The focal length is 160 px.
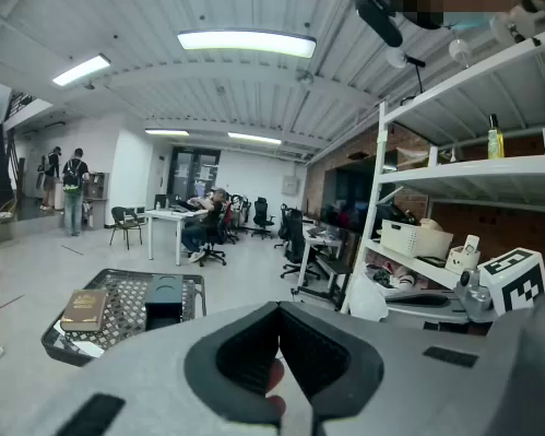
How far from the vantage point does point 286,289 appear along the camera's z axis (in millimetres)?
2180

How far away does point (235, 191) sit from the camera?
5.013 metres

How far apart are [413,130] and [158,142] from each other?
618.2 cm

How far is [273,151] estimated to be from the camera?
189.20 inches

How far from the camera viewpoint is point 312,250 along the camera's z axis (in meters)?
2.292

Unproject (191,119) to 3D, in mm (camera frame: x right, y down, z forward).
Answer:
(-2051, -2500, 3601)

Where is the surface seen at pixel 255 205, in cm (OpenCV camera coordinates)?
(-53.6, -37.0, 500.8)

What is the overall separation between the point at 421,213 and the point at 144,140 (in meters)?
6.056

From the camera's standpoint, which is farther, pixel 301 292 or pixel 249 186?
pixel 249 186

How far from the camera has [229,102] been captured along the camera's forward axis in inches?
108.28

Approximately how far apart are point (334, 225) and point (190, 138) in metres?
5.063

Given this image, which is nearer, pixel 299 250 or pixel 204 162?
pixel 299 250

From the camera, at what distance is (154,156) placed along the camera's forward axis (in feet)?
14.607

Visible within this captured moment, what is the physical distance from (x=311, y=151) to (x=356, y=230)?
367.0 cm

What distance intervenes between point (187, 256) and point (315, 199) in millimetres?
3231

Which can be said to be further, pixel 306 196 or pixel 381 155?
pixel 306 196

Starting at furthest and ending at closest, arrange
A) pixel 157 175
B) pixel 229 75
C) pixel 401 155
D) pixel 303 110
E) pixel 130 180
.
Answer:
pixel 157 175, pixel 130 180, pixel 303 110, pixel 229 75, pixel 401 155

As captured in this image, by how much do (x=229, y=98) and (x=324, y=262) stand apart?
316.8 centimetres

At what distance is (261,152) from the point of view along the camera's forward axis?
478.8cm

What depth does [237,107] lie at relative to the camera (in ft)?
9.664

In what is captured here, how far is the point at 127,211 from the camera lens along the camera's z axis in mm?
2629

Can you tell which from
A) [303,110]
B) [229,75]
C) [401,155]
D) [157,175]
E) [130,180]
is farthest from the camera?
[157,175]

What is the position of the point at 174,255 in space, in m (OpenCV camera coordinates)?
(-1.722, 0.645, 2.608)
